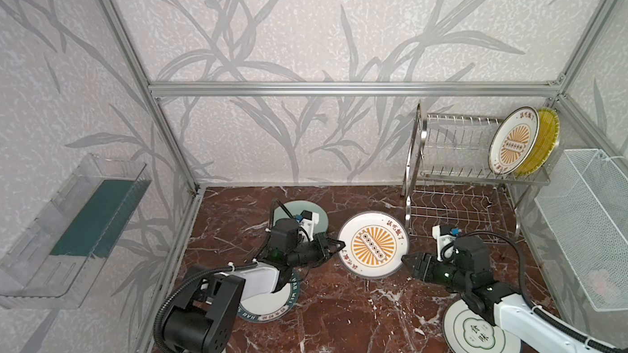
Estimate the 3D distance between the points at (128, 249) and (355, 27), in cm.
85.7
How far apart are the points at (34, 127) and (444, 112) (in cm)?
102.7
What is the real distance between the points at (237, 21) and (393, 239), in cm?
70.1
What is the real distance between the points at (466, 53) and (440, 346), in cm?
79.5
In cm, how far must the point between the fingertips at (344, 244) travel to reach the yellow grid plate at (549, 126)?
59.1
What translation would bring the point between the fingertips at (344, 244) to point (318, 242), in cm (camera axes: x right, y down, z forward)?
-6.6, -1.4, -8.7
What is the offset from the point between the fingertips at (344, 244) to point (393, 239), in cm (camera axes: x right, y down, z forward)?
13.7, -1.4, 0.0
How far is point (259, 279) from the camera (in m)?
0.641
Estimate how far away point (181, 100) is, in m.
1.013
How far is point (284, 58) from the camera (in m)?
0.925
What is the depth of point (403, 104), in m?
1.038
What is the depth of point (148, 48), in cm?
89.0
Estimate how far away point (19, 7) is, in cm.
59.9
